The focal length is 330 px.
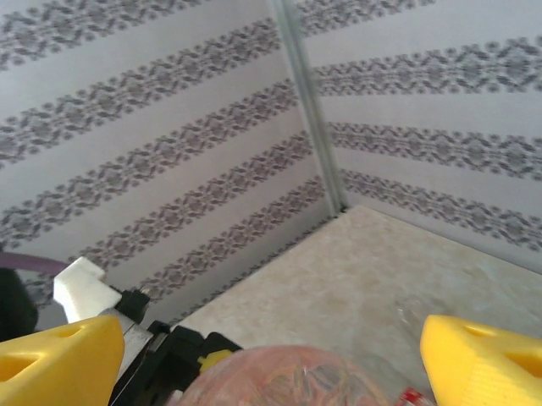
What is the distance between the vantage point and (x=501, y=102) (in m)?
0.474

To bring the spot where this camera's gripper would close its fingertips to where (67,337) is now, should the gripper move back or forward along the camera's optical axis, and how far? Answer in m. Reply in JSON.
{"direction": "back", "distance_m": 0.017}

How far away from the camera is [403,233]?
0.747m

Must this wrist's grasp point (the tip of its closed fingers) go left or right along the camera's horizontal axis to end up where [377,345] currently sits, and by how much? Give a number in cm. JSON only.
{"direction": "right", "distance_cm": 17.1}

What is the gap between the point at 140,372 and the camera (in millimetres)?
179

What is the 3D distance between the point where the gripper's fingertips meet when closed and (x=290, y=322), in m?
0.578

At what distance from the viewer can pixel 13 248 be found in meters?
0.608

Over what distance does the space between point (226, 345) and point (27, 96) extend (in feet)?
1.936

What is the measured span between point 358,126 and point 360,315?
40.9cm

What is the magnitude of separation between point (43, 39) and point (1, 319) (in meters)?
0.564

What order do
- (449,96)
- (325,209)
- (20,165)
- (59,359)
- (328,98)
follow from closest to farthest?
(59,359)
(449,96)
(20,165)
(328,98)
(325,209)

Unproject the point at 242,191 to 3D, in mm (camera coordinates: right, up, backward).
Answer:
(-70, 37, -815)

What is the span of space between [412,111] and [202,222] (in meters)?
0.503

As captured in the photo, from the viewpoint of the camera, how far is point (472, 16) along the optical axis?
1.478 feet

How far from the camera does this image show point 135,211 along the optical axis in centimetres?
70.1

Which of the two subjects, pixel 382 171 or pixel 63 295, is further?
pixel 382 171

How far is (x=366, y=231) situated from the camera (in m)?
0.799

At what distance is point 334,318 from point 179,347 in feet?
1.535

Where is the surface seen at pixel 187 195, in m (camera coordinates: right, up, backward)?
(-0.188, 0.024, -0.749)

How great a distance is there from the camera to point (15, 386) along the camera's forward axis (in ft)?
0.191

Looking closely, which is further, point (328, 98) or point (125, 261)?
point (328, 98)

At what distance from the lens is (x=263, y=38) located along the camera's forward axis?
2.417ft

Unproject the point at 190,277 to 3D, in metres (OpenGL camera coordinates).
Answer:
(-0.197, -0.173, -0.807)

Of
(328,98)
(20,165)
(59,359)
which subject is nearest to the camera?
(59,359)

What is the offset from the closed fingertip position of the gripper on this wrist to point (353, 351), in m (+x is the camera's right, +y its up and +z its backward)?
(0.134, -0.202, -0.450)

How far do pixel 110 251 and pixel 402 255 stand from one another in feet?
2.004

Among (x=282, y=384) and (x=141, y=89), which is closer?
(x=282, y=384)
